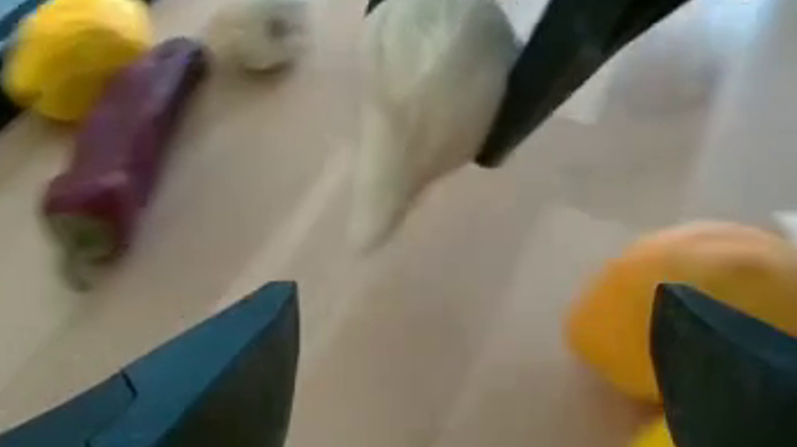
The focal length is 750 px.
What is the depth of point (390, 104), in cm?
17.0
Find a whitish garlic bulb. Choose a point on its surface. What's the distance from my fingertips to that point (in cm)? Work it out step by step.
Where the fingertips would meet: at (481, 317), depth ≈ 11.0 cm
Whitish garlic bulb: at (438, 31), depth ≈ 16.7 cm
Forward = object depth - fingertip depth = 16.7 - 11.0 = 5.7 cm
Right of the fingertips ≈ -0.4 cm
Down from the fingertips ≈ -5.4 cm
Distance = √(forward² + right² + down²) = √(5.7² + (-0.4)² + (-5.4)²) = 7.9 cm
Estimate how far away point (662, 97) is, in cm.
34.1
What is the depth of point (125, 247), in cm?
28.8
